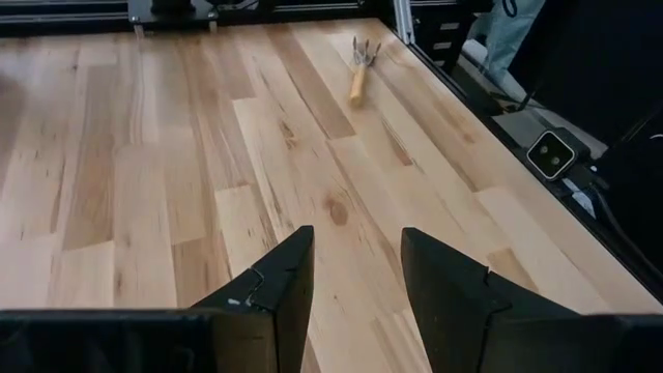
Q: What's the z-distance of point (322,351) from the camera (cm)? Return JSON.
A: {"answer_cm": 24.7}
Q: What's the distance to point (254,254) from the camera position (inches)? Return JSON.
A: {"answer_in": 11.5}
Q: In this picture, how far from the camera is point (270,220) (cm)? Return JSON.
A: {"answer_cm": 31.8}
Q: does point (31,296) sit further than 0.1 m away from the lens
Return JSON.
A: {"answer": true}
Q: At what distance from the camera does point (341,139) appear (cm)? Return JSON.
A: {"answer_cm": 40.7}
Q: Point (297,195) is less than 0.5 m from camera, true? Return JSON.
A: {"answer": true}
